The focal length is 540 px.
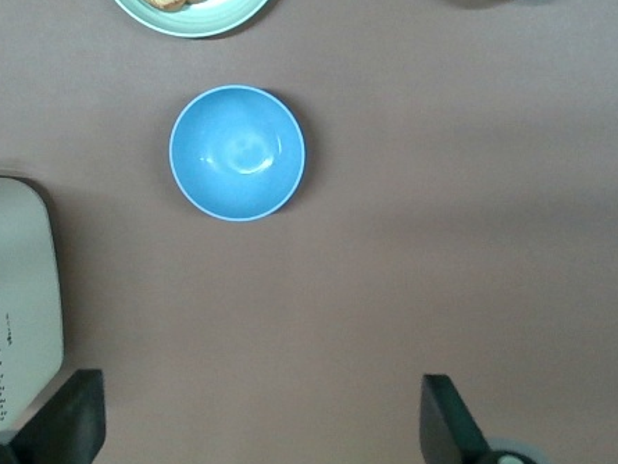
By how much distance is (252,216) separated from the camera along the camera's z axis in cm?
54.9

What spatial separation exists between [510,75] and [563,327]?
292 mm

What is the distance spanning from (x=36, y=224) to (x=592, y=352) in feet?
2.087

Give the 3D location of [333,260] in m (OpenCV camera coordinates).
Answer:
(0.028, 0.031, 0.611)

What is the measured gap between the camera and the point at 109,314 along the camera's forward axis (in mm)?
636

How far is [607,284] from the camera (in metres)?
0.610

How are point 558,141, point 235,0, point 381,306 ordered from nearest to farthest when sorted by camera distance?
1. point 235,0
2. point 558,141
3. point 381,306

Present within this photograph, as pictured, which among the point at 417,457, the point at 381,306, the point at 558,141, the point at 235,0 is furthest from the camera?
the point at 417,457

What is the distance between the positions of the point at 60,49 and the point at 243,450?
1.695ft

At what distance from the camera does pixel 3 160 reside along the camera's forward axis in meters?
0.586

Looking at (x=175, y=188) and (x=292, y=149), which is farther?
(x=175, y=188)

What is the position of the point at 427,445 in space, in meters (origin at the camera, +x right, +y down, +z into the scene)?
(0.032, 0.057, 0.148)

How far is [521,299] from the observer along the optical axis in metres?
0.618

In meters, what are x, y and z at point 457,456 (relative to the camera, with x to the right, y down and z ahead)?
(0.032, 0.048, 0.119)

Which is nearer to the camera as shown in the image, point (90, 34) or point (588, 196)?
point (90, 34)

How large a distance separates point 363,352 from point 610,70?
404mm

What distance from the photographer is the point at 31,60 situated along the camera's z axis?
555 millimetres

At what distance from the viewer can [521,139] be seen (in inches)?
22.37

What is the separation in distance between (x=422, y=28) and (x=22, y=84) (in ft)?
1.405

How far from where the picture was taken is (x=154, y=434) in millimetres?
681

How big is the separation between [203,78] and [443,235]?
0.311m

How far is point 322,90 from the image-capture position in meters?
0.560

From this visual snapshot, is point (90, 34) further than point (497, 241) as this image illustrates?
No
